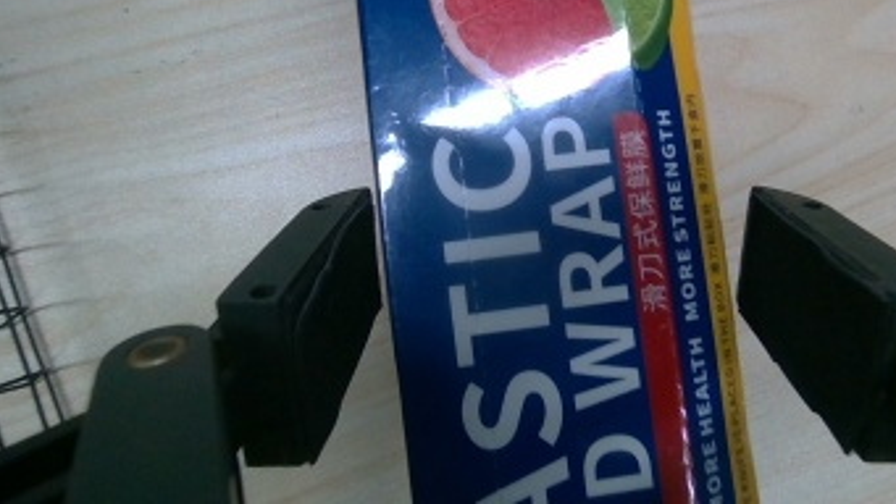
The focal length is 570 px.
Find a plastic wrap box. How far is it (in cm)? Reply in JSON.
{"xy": [539, 219], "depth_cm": 8.1}
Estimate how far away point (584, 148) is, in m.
0.083
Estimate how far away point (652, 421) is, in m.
0.080
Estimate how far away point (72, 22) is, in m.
0.124
